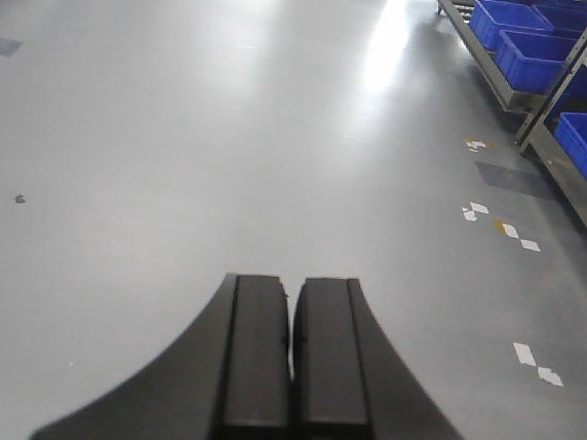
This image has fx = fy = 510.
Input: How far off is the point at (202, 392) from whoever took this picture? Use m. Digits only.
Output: 0.081
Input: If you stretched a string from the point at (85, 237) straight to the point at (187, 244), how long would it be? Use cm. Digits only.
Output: 27.1
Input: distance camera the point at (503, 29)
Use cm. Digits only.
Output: 260.7
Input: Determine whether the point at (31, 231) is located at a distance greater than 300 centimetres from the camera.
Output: no
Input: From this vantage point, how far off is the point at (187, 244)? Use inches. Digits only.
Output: 56.6
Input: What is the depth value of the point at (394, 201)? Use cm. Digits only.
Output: 185.8
